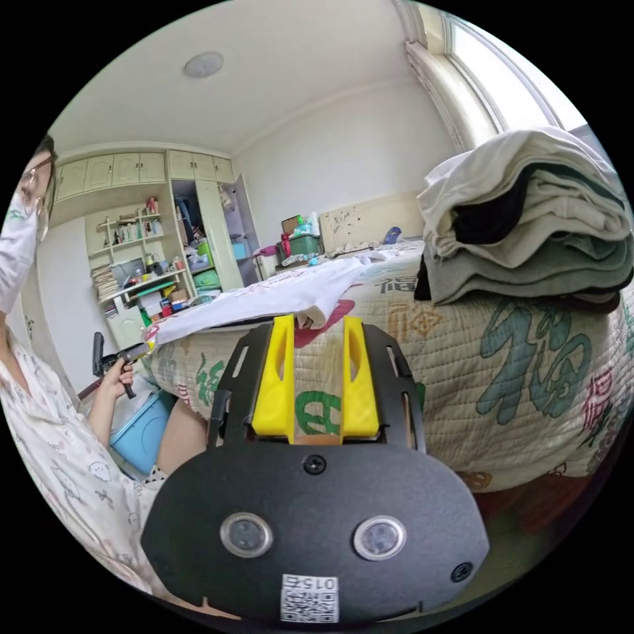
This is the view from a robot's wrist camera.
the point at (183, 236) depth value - 2615 millimetres.
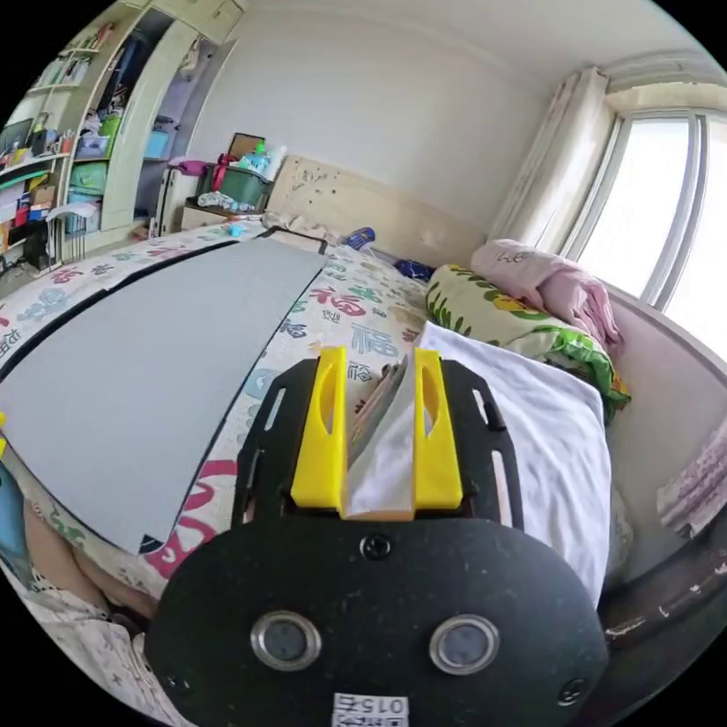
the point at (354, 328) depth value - 930 millimetres.
